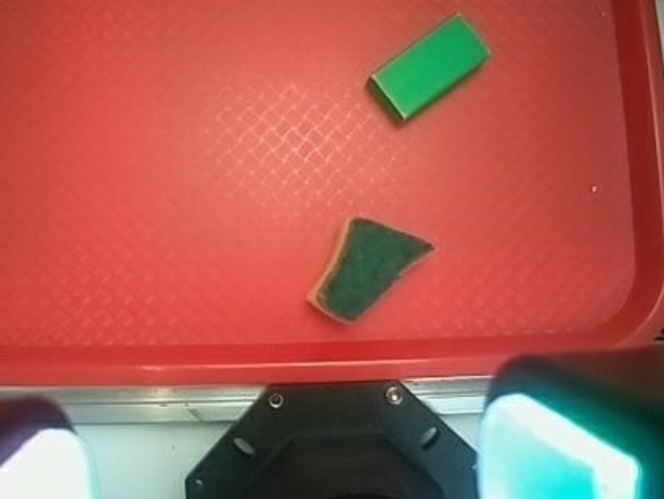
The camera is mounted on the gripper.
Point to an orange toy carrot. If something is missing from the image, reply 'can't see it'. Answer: can't see it
